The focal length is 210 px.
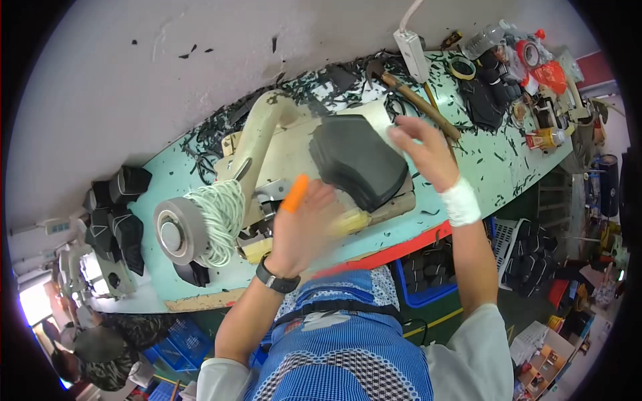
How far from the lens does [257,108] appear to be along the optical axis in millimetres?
240

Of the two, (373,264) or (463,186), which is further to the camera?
(373,264)

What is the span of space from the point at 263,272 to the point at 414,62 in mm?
529

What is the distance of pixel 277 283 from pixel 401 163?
0.244 m

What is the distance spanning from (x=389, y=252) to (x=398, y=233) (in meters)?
0.056

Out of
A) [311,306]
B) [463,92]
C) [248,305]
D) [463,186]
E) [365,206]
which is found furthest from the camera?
[463,92]

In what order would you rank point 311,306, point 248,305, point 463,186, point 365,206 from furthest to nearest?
point 311,306, point 365,206, point 248,305, point 463,186

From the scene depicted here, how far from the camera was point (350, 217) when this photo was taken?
0.353 meters

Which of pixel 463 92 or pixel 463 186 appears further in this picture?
pixel 463 92

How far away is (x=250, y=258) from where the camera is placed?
0.370 m

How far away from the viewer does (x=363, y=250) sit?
0.502 m

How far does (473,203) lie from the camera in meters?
0.223

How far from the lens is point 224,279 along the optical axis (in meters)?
0.533

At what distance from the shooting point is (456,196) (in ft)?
0.740

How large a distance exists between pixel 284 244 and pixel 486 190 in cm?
60.7

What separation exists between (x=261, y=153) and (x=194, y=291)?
582 mm

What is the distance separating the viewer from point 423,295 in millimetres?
1013

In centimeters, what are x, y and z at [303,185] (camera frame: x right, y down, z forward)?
(-2.3, -1.7, 25.0)

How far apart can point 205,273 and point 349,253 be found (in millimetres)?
418

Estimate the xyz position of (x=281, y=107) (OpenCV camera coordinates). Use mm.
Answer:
(-57, -129, 262)

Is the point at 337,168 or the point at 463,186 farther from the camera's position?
the point at 337,168

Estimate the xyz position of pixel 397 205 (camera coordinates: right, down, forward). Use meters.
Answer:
(0.133, 0.009, 0.348)

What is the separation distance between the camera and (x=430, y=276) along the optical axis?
1.021 meters
